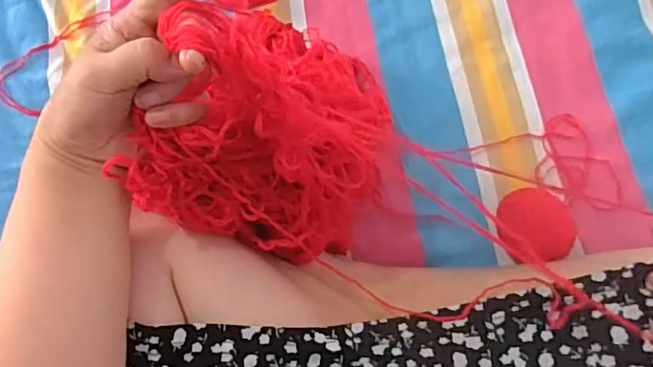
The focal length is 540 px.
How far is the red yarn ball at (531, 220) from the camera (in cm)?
47.2
